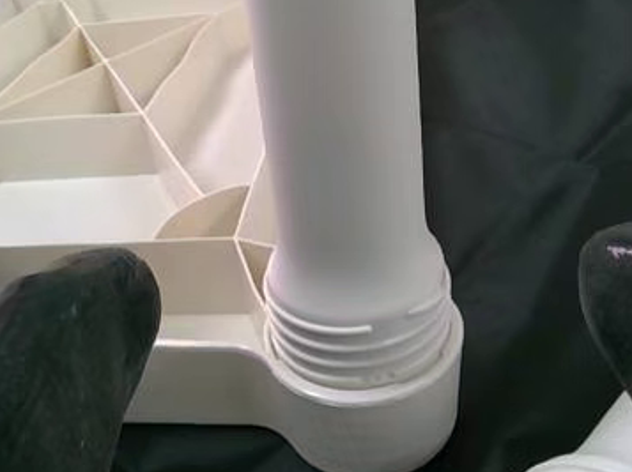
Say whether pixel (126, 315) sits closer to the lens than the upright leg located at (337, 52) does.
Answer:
Yes
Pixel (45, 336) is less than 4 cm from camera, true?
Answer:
No
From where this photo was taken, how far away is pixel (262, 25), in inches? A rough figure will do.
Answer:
6
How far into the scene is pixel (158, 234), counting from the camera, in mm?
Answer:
264
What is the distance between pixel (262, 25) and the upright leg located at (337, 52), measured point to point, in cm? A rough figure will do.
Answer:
2
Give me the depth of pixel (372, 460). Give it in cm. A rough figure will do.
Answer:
20
